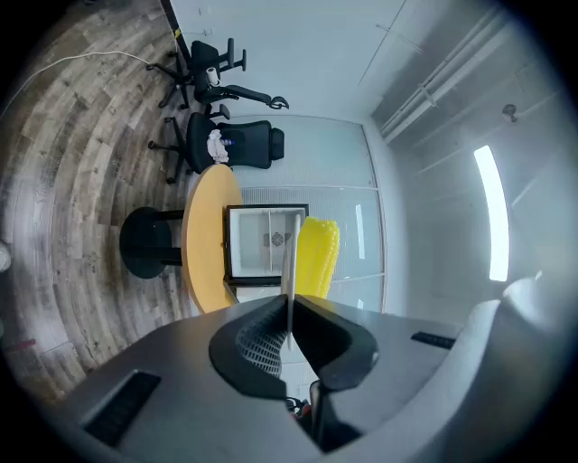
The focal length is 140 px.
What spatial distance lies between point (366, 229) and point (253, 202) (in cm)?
130.1

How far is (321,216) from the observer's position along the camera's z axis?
1422 millimetres

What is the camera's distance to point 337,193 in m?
1.462

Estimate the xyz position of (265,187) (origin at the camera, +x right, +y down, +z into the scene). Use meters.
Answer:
(-0.253, -0.452, 1.394)

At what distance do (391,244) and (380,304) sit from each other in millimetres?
762

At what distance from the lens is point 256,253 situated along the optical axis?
875mm

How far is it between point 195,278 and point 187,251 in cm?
10.4

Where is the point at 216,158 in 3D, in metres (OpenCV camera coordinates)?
(-0.659, -0.650, 1.069)

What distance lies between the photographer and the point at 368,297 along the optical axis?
1.394 metres

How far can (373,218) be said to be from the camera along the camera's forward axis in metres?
1.483

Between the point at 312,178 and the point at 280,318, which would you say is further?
the point at 312,178

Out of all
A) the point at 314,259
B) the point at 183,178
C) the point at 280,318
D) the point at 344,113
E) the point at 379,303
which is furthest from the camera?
the point at 344,113

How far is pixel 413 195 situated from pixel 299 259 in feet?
7.899

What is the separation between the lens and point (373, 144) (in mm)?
1583

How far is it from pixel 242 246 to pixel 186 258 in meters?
0.496

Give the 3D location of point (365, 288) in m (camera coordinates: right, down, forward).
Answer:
(0.889, 0.684, 1.399)

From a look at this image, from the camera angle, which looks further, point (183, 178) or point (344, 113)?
point (344, 113)

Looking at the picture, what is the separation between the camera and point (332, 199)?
1.451 meters

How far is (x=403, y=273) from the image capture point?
4.759ft

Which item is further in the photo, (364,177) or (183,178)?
(364,177)

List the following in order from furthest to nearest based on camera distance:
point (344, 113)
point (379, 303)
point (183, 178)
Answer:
point (344, 113) → point (379, 303) → point (183, 178)

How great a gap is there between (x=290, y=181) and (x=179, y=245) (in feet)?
4.382

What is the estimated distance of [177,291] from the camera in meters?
1.032
